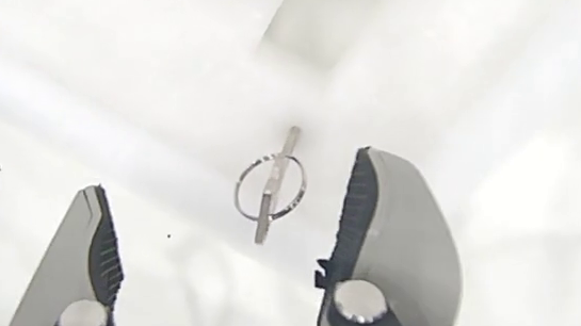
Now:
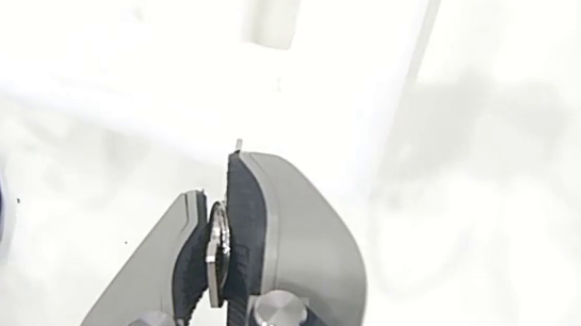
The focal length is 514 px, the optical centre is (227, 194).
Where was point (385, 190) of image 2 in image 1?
[543, 226]
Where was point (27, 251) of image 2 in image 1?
[16, 222]
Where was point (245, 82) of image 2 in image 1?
[452, 118]
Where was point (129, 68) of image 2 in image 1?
[252, 60]
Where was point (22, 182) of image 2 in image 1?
[4, 146]
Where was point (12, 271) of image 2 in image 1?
out of view
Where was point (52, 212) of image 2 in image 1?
[55, 188]
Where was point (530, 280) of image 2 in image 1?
out of view
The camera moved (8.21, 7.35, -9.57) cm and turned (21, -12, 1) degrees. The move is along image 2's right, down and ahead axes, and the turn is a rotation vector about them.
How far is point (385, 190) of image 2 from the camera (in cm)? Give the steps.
Match in image 1: (543, 226)
Lens distortion: too large to triangulate
Depth ≈ 23.9 cm
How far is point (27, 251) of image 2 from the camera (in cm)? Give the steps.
Match in image 1: (16, 222)
Lens distortion: small
Without the rotation = (16, 222) rotated by (-21, 12, -1) degrees = (124, 419)
Disparity in y = 419 - 251 = 168 px
Pixels from centre = 419 - 194 = 225 px
Depth = (focal length · move down - pixels from centre · move ahead) / disparity = (514 · 7.35 - 225 · (-9.57)) / 168 = (3777.9 - (-2153.25)) / 168 = 5931.15 / 168 = 35.3 cm
